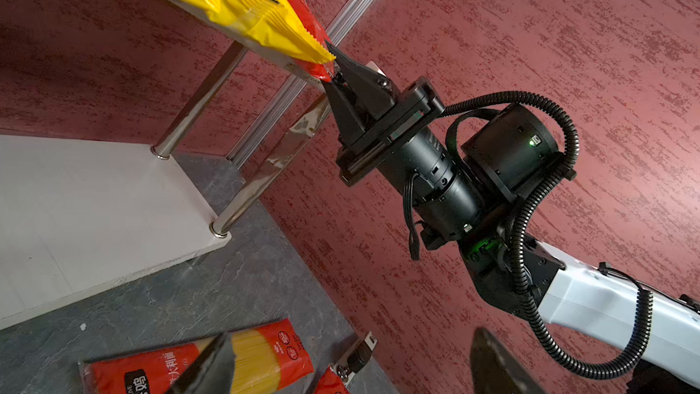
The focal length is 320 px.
Q: Moving the long red spaghetti pack located at <127, 383> which way, right or left, would make it more off-centre in the picture?
A: left
Q: Suppose the planner flips the frame vertically. Which side, right or left, holds the long red spaghetti pack located at <127, 383>?
A: left
